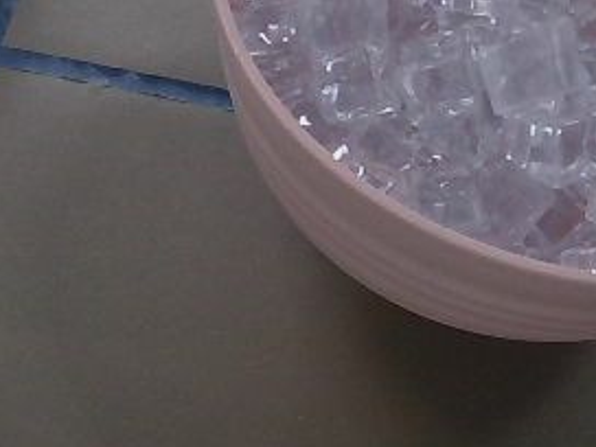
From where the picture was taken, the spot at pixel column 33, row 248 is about 329 mm away.
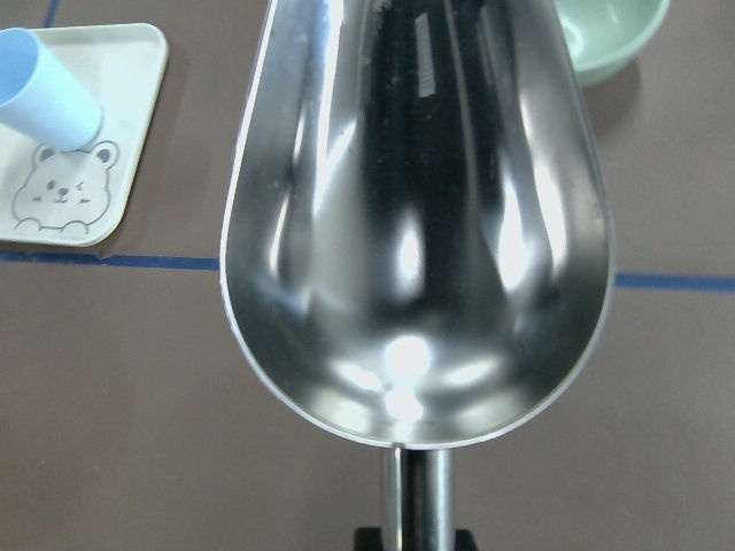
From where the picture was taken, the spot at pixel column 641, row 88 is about 386 mm away.
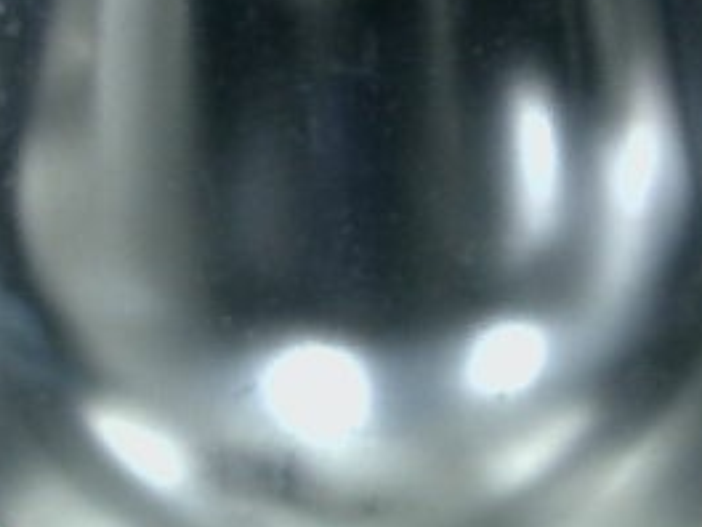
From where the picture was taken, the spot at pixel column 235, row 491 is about 145 mm away.
